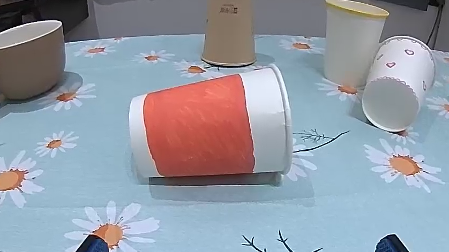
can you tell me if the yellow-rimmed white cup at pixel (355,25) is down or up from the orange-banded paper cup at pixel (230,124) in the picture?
Up.
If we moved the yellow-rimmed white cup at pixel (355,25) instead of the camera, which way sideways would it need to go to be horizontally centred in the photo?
Left.
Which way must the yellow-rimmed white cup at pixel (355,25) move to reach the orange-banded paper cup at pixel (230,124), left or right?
Left.
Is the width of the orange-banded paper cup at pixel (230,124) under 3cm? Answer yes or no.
No.
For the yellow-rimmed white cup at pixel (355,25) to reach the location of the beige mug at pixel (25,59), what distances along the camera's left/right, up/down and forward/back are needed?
Left by 33.5cm; down by 3.9cm; back by 4.2cm.
